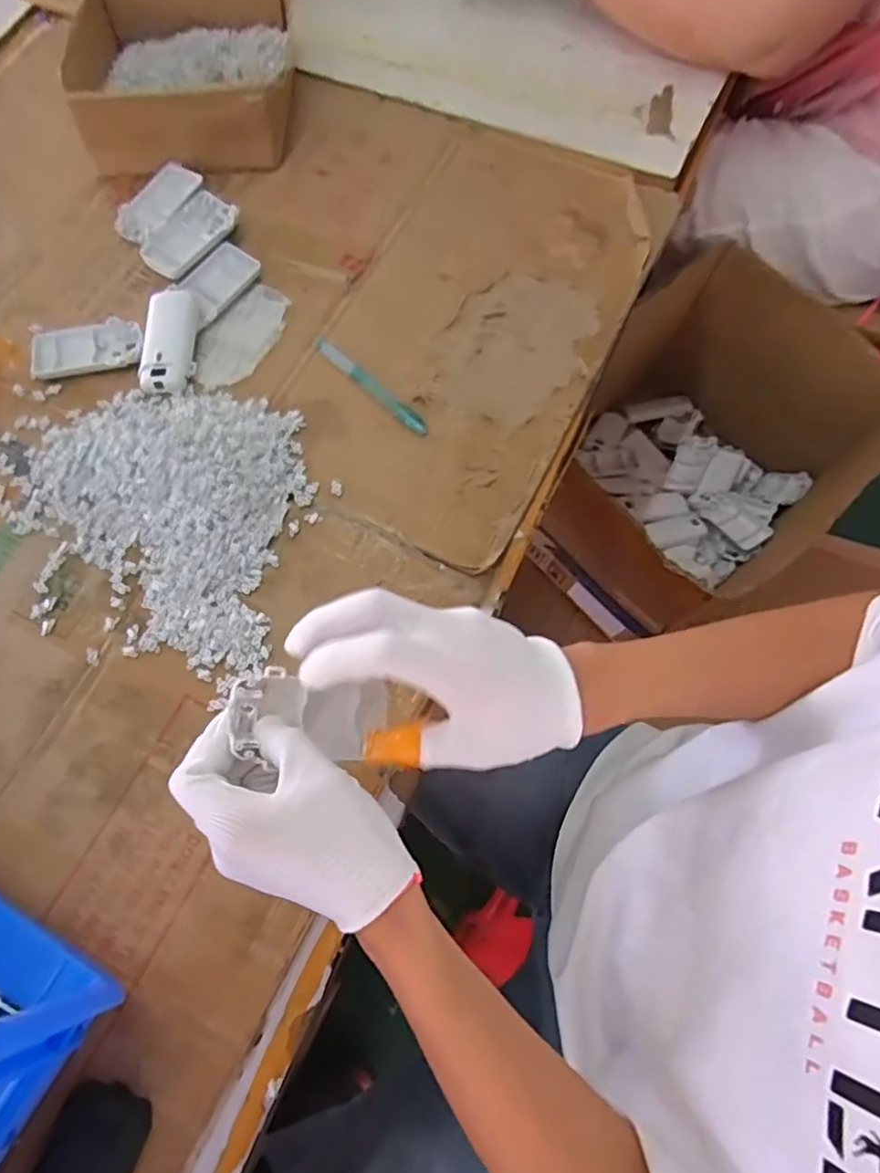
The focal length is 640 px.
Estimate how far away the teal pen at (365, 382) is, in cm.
54.4
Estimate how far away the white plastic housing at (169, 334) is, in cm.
56.1
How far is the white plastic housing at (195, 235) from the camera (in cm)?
58.9
